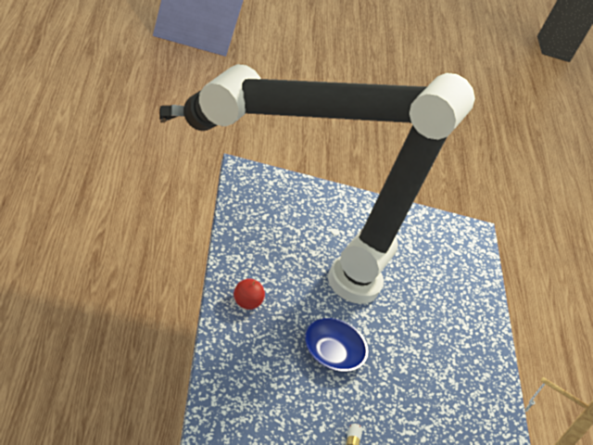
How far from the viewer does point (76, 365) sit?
2606mm

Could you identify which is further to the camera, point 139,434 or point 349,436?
point 139,434

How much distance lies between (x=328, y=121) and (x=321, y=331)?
175.8 cm

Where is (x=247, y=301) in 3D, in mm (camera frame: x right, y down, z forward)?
(-102, 165, 2042)

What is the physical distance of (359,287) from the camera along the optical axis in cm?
218.1

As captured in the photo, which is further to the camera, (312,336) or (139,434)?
(139,434)

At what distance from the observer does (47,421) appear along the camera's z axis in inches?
96.93

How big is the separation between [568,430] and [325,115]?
2.452 feet

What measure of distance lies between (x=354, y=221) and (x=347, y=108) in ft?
1.739

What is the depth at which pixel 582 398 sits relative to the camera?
3093 millimetres

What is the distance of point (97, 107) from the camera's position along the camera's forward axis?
3.385 m

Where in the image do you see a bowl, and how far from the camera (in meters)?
(335,344), 2.082 meters

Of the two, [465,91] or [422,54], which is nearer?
[465,91]

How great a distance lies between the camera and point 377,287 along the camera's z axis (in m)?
2.198

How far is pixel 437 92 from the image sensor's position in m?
1.836

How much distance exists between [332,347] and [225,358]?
24.1cm

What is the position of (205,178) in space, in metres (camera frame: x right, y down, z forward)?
(-0.307, -0.148, 3.291)

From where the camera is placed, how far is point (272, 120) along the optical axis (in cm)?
363.5
